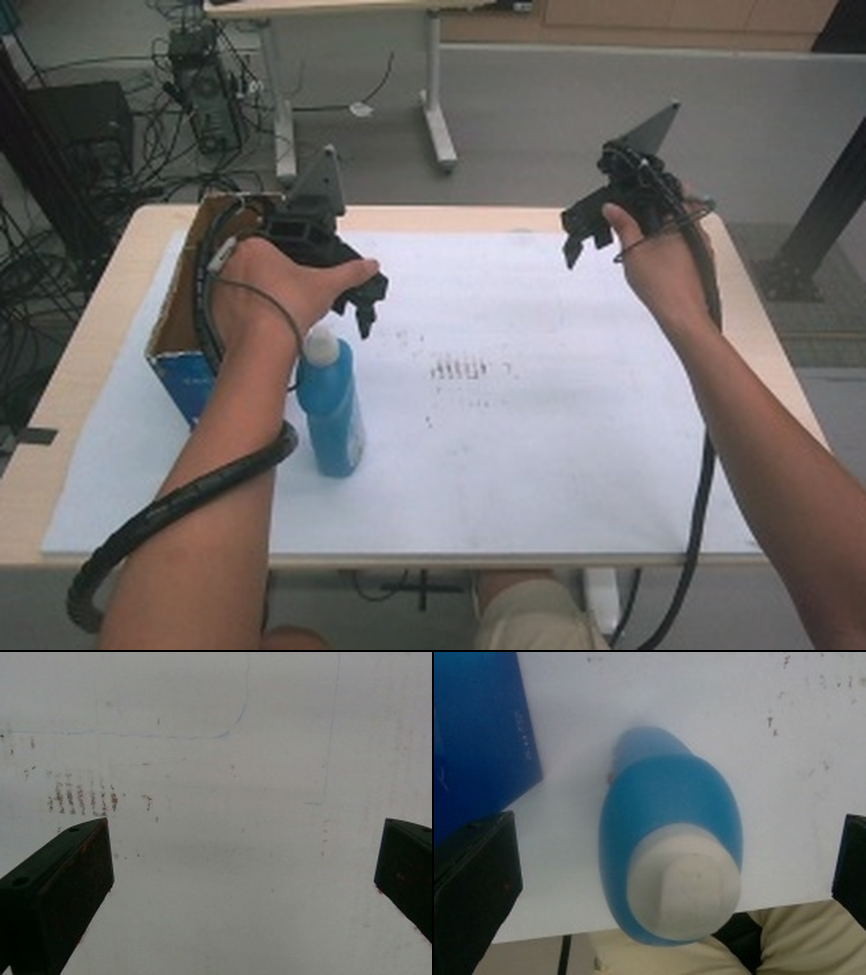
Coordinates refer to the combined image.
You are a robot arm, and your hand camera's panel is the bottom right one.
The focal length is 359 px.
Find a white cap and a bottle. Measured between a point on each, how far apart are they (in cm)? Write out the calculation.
White cap: at (683, 886), depth ≈ 9.1 cm
Bottle: at (670, 822), depth ≈ 10.9 cm
Offset across the image ≈ 1.6 cm
Depth offset = 10.9 − 9.1 = 1.8 cm
Total distance = √(offset across the image² + depth offset²) = √(1.6² + 1.8²) = 2.4 cm
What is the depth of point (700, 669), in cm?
26.4
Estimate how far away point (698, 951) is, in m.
0.49
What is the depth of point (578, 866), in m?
0.30
